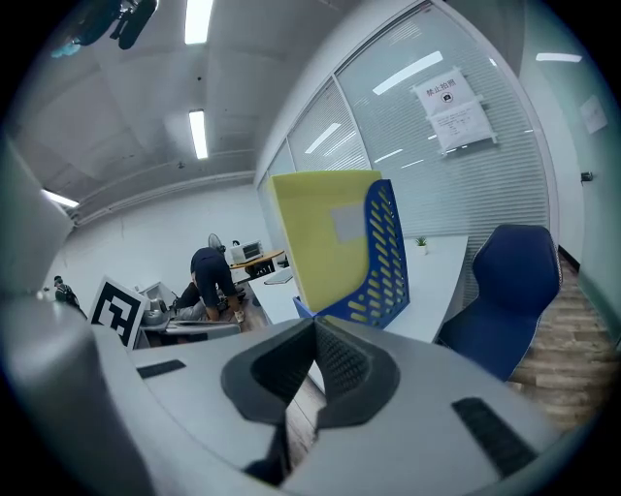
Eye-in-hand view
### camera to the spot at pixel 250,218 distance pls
around 363.4 cm

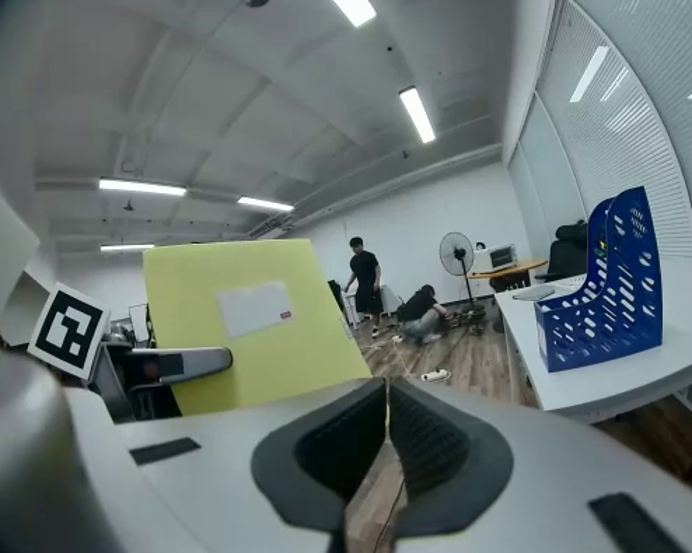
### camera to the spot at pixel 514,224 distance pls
around 296.6 cm

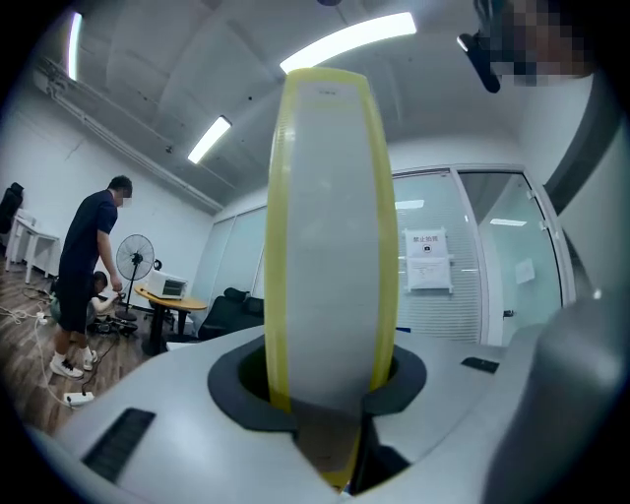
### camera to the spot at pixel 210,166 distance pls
around 256.3 cm

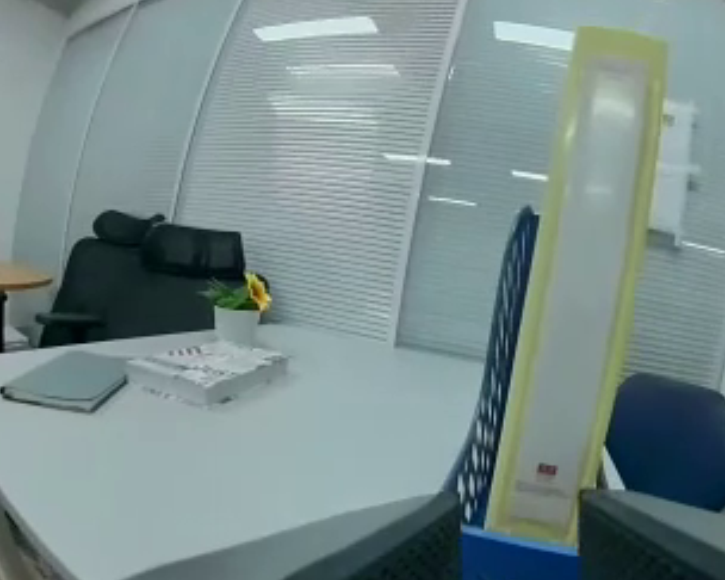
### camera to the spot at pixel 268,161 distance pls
around 139.5 cm

